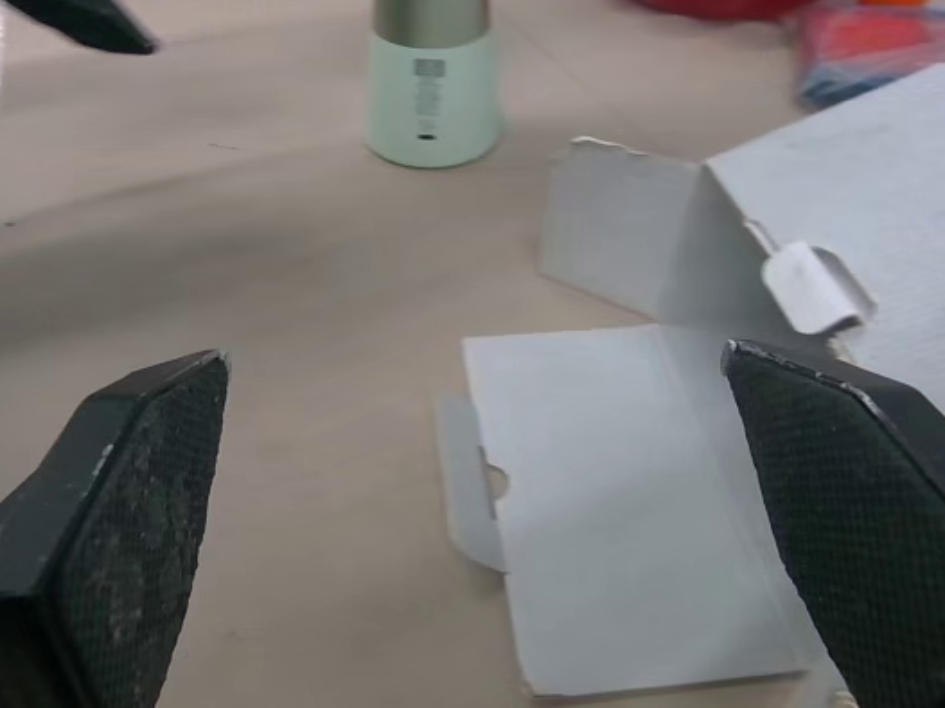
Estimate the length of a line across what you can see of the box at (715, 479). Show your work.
True size ~ 16.7 cm
Opposite edges: (715, 157), (715, 680)
Size in the image = 680 - 157 = 523 px
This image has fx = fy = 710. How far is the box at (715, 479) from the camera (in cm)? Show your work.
Depth = focal length * true size / size in the image = 710 * 16.7 / 523 = 22.7 cm
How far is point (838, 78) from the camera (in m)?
0.415
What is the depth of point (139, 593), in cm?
6.9
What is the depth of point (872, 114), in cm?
23.5
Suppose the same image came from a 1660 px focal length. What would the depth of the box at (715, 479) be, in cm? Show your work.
Depth = focal length * true size / size in the image = 1660 * 16.7 / 523 = 53.0 cm
